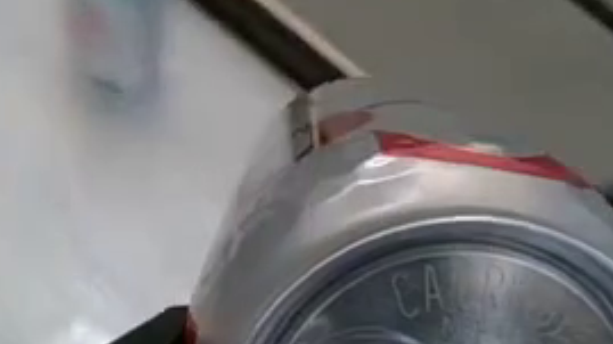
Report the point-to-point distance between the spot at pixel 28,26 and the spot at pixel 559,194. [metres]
Best guess: 0.474m.
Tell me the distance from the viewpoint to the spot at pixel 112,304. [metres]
Estimated at 0.414m.
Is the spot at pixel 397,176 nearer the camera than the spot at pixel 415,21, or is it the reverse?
the spot at pixel 397,176
